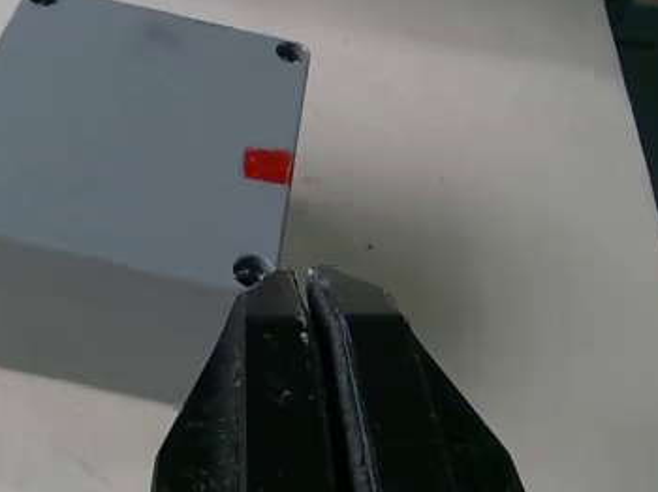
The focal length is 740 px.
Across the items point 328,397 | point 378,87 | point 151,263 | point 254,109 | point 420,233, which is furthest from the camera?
point 378,87

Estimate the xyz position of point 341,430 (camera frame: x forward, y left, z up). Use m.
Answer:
(0.068, -0.001, -0.017)

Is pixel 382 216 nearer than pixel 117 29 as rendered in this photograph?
No

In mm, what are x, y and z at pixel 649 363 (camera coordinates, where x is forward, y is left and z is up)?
(225, -91, -34)

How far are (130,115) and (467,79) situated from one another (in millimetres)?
158

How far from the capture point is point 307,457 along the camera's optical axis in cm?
6.4

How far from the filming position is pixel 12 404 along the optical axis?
16.8cm

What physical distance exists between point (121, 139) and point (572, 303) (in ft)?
0.47

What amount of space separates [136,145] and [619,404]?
0.487 feet

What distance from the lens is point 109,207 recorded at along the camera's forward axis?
142mm

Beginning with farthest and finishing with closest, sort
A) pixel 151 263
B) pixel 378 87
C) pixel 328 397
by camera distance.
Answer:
1. pixel 378 87
2. pixel 151 263
3. pixel 328 397

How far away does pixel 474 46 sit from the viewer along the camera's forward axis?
0.29 metres

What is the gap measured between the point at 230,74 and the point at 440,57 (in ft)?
0.44

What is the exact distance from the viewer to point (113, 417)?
172 millimetres

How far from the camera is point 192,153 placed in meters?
0.15

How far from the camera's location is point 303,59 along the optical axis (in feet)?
0.59

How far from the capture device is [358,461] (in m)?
0.06

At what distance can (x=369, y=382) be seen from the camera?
70mm

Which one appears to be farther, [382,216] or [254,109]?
[382,216]

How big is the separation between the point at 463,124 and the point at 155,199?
14.7 cm

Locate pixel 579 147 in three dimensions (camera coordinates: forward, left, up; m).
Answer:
(0.274, -0.088, 0.035)

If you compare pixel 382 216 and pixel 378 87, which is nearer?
pixel 382 216

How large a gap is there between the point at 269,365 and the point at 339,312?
0.01 metres
